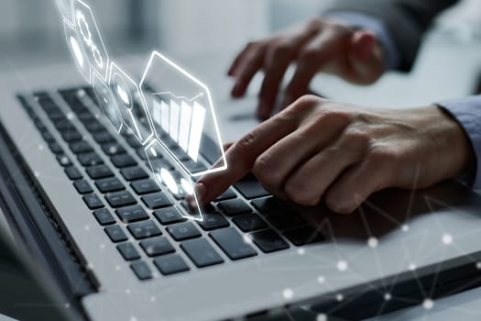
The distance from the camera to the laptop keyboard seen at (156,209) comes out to 62.4 centimeters.
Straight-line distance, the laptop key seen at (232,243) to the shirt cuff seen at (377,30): 45.5 centimeters.
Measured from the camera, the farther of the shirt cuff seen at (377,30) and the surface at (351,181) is the shirt cuff seen at (377,30).
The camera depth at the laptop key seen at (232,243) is 58.6 centimeters.
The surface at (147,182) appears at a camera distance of 65.7 centimeters.
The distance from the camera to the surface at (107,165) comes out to 68.7 centimeters.
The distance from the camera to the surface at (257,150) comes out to 65.3 centimeters.
